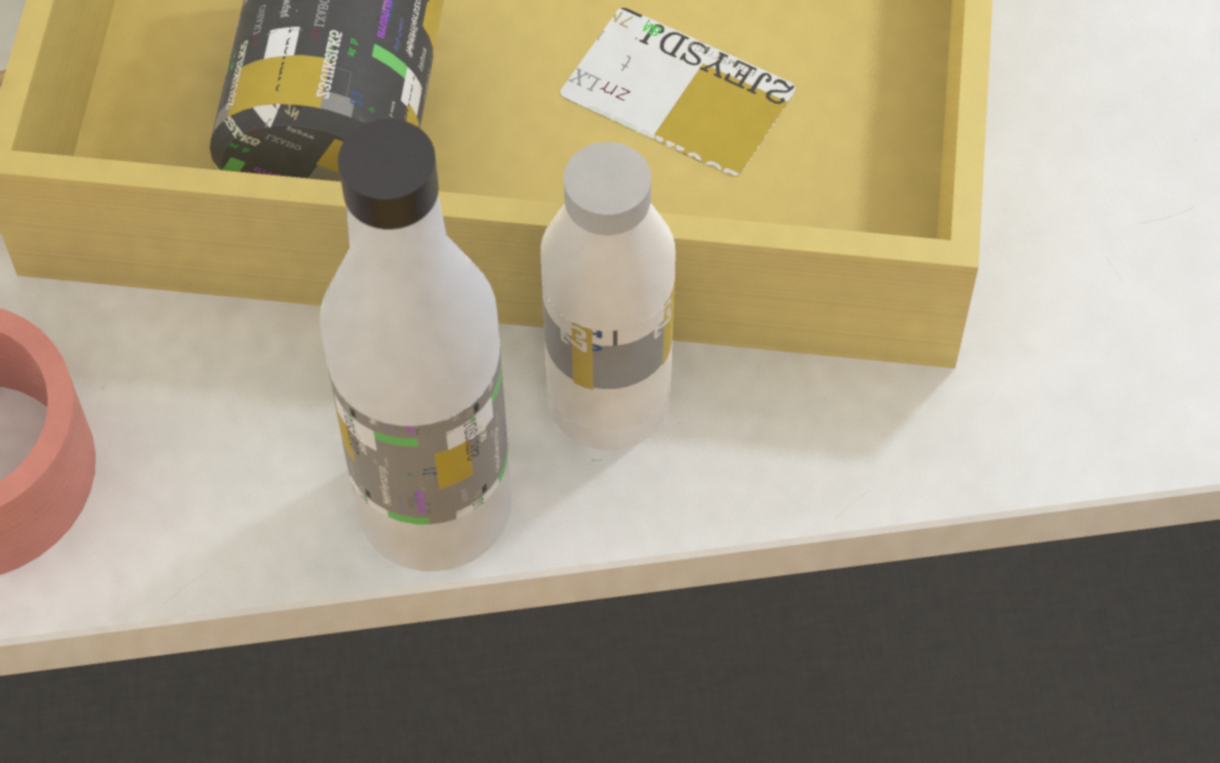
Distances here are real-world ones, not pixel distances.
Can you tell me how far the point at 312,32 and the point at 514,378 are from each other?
0.156m

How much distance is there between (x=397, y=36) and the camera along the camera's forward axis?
3.296ft

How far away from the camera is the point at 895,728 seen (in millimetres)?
1940

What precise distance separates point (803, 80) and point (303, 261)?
9.10 inches

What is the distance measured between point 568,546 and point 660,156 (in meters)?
0.182

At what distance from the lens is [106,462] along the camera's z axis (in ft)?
3.248

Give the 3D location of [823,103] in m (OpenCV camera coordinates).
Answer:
(0.090, -0.117, 1.070)

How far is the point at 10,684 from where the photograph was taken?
77.18 inches

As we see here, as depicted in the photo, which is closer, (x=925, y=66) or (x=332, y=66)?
(x=332, y=66)

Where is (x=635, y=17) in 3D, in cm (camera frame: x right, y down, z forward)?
(1.1, -15.6, 109.2)

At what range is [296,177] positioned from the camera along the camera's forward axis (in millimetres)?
965

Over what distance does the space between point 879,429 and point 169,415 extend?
0.279 metres

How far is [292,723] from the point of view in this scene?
76.52 inches

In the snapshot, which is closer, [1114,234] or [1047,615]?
[1114,234]

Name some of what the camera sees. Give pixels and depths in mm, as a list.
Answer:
- bottle [414,361]: 838 mm

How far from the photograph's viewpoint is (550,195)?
3.437ft

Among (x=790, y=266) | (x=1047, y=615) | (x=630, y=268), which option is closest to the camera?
(x=630, y=268)

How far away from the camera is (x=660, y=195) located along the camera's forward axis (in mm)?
1047
